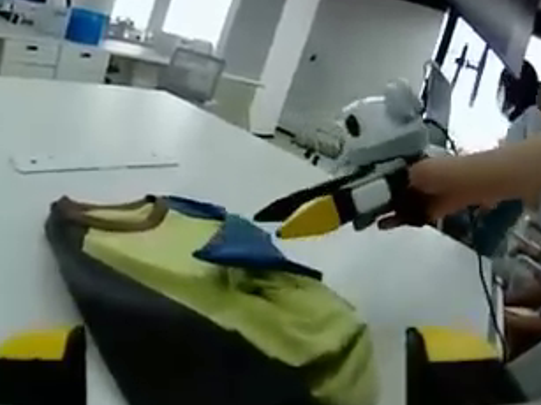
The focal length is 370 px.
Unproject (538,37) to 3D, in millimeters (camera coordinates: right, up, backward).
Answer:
(3561, 2022, -3540)

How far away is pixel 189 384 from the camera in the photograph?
0.21 metres

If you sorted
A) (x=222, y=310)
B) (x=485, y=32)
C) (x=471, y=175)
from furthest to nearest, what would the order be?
(x=485, y=32) > (x=471, y=175) > (x=222, y=310)

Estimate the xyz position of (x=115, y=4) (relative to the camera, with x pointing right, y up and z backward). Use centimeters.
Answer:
(-277.7, 356.8, -559.8)

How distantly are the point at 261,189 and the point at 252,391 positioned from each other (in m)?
0.48

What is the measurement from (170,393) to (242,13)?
508.0 cm

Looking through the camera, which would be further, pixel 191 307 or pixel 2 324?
pixel 191 307

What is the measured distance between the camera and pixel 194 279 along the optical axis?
319mm

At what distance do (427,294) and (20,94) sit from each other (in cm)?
91.9

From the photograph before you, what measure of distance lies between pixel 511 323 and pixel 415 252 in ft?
1.50

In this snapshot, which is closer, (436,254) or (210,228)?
(210,228)

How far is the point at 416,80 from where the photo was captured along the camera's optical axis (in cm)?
469.9

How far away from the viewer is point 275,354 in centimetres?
24.7

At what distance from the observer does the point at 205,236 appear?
17.27 inches

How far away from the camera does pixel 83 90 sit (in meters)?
0.91

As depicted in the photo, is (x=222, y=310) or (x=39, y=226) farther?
(x=39, y=226)

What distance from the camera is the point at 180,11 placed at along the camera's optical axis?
5560 mm

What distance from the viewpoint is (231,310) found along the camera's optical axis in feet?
0.94

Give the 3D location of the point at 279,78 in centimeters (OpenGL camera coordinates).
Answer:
(13.2, 165.4, -477.1)

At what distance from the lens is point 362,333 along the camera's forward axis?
262 millimetres

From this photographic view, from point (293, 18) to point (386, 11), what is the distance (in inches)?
59.15

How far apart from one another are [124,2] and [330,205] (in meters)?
6.93

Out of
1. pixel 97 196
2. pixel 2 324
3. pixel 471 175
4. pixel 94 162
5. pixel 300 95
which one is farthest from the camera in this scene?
pixel 300 95
